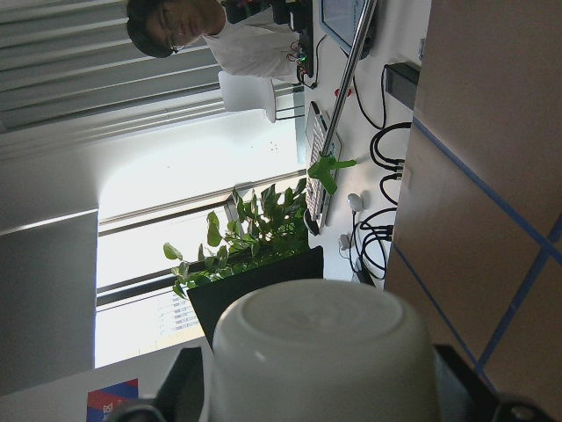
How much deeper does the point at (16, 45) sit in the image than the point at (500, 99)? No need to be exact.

about 2.55 m

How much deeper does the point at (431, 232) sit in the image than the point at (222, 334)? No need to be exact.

about 0.42 m

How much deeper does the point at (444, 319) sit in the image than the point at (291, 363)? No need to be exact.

about 0.46 m

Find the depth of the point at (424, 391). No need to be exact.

about 0.14 m

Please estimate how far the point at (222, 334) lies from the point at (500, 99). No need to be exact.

about 0.36 m

